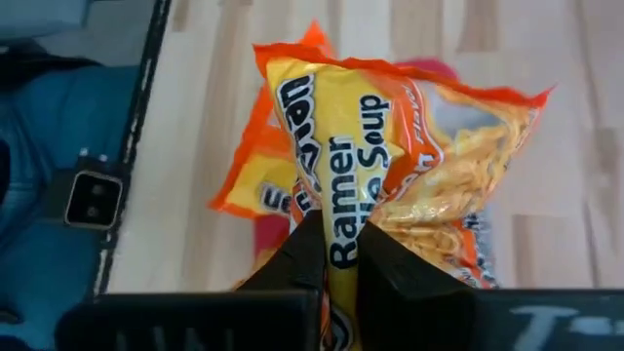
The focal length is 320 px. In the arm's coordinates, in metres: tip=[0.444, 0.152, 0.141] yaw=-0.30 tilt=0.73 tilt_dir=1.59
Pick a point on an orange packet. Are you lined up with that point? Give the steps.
Orange packet: at (390, 185)
Where the gripper would land if it went straight down: (340, 227)
Gap right in the picture ≈ 0.017 m
Gap up in the picture ≈ 0.012 m
Picture right, in the arm's axes = (cos(yaw), sin(yaw)) = (cos(-0.30), sin(-0.30)) = (0.955, -0.296)
Picture up, in the arm's axes = (-sin(yaw), cos(yaw)) = (0.296, 0.955)
Move = gap right × picture right + gap up × picture up = 0.017 × (0.955, -0.296) + 0.012 × (0.296, 0.955) = (0.020, 0.006) m
New position = tip + move = (0.444, 0.152) + (0.020, 0.006) = (0.464, 0.158) m
Length of the move = √(0.020² + 0.006²) = 0.021 m
Lined up (within 0.02 m)? 0.021 ≥ 0.02, so no
